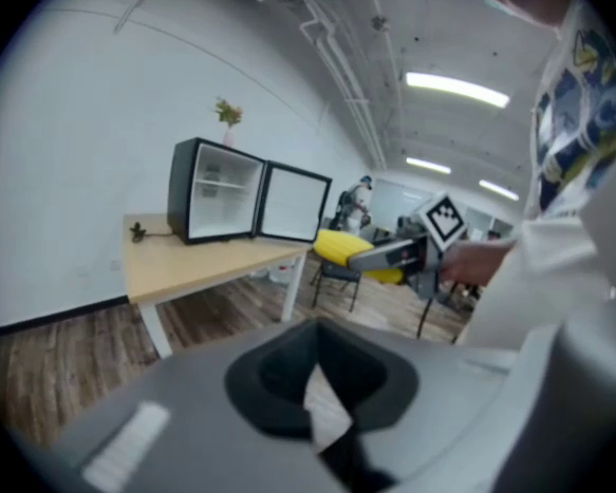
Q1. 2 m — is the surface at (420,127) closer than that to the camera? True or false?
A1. False

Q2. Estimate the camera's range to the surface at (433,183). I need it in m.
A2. It's roughly 3.93 m from the lens.

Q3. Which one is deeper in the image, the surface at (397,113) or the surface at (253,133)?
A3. The surface at (397,113) is more distant.

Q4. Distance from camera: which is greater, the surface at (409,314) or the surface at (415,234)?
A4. The surface at (409,314) sits farther back.

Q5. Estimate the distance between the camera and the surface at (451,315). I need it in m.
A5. 1.92 m.

